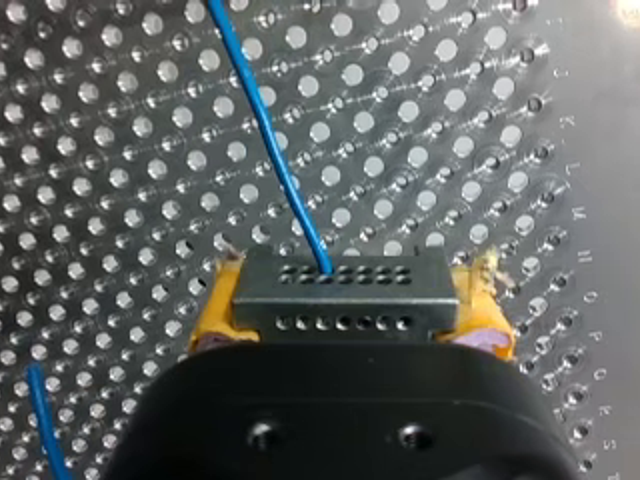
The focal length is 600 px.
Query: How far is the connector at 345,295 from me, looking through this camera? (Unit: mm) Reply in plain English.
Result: 115 millimeters from the camera.
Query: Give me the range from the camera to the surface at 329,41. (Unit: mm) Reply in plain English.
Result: Roughly 253 millimeters from the viewpoint.
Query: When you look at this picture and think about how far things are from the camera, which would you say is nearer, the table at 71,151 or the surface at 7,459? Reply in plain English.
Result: The table at 71,151 is closer.
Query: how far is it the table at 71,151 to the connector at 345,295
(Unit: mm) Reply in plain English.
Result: It comes to 222 millimeters.
